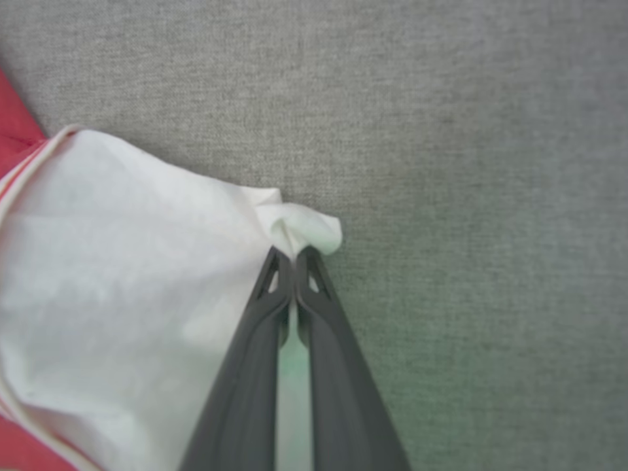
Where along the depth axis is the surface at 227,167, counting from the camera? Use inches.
4.2 in.
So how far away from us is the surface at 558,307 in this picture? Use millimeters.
101 mm.
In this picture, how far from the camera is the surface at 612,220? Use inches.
3.9 in.
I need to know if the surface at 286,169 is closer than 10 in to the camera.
Yep.
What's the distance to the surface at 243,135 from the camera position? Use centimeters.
10.5 cm.
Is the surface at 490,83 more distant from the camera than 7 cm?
Yep.
